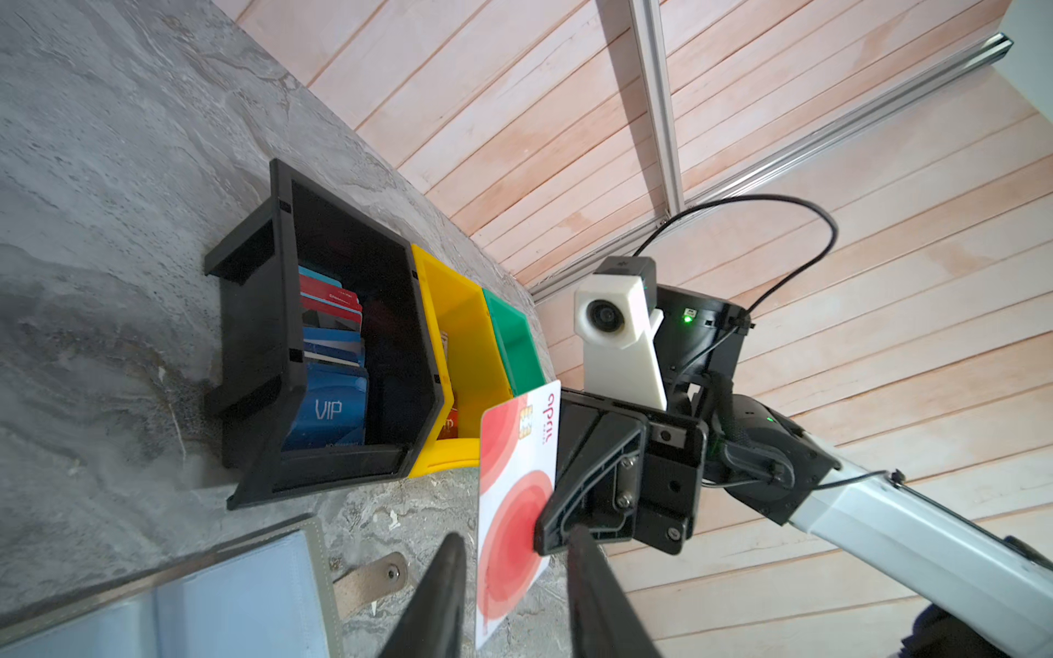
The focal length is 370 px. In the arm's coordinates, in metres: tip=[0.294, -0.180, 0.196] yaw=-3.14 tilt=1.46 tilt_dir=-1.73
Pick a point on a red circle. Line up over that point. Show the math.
Red circle: pixel (510, 563)
Going straight down, the gripper lands: below the picture
Error right in the picture ≈ 0.047 m
Error up in the picture ≈ 0.022 m
Picture right, in the arm's axes = (cos(yaw), sin(yaw)) = (cos(-3.14), sin(-3.14)) = (-1.000, -0.002)
Picture up, in the arm's axes = (-sin(yaw), cos(yaw)) = (0.002, -1.000)
Move = error right × picture right + error up × picture up = 0.047 × (-1.000, -0.002) + 0.022 × (0.002, -1.000) = (-0.047, -0.022) m
Goal = tip + move = (0.294, -0.180) + (-0.047, -0.022) = (0.247, -0.202) m
Length of the move = √((-0.047)² + (-0.022)²) = 0.052 m
Lined up before moving (within 0.02 m)? 0.052 ≥ 0.02, so no
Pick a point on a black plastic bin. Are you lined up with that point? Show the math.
Black plastic bin: pixel (305, 229)
Going straight down, the gripper lands: below the picture
Error right in the picture ≈ -0.076 m
Error up in the picture ≈ 0.216 m
Picture right, in the arm's axes = (cos(yaw), sin(yaw)) = (cos(-3.14), sin(-3.14)) = (-1.000, -0.002)
Picture up, in the arm's axes = (-sin(yaw), cos(yaw)) = (0.002, -1.000)
Move = error right × picture right + error up × picture up = -0.076 × (-1.000, -0.002) + 0.216 × (0.002, -1.000) = (0.076, -0.216) m
Goal = tip + move = (0.294, -0.180) + (0.076, -0.216) = (0.370, -0.396) m
Length of the move = √(0.076² + (-0.216)²) = 0.229 m
Lined up (within 0.02 m)? 0.229 ≥ 0.02, so no
